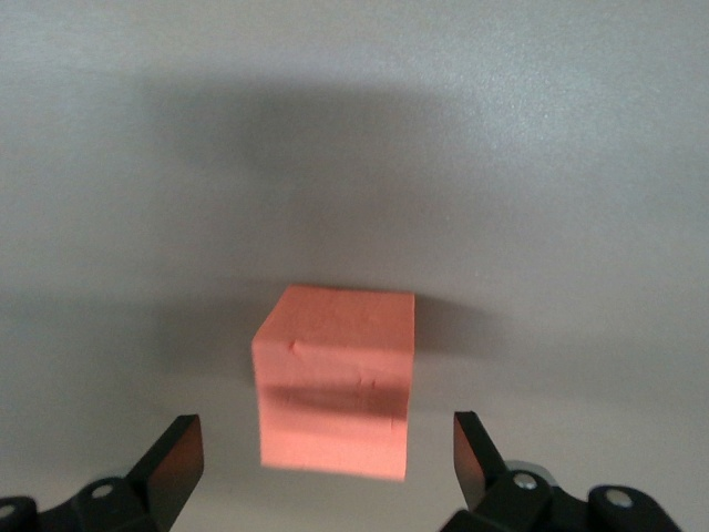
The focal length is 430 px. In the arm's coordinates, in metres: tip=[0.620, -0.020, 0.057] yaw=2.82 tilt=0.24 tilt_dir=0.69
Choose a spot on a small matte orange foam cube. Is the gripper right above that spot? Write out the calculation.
Small matte orange foam cube: at (334, 349)
Where the gripper would land: (333, 407)
Error right in the picture ≈ 0.001 m
Error up in the picture ≈ 0.026 m
Picture right, in the arm's axes = (cos(yaw), sin(yaw)) = (cos(2.82), sin(2.82)) = (-0.949, 0.316)
Picture up, in the arm's axes = (-sin(yaw), cos(yaw)) = (-0.316, -0.949)
Move = error right · picture right + error up · picture up = 0.001 · (-0.949, 0.316) + 0.026 · (-0.316, -0.949) = (-0.009, -0.024) m
Goal = tip + move = (0.620, -0.020) + (-0.009, -0.024) = (0.611, -0.044) m
Length of the move = √((-0.009)² + (-0.024)²) = 0.026 m
Lined up (within 0.02 m)? 0.026 ≥ 0.02, so no
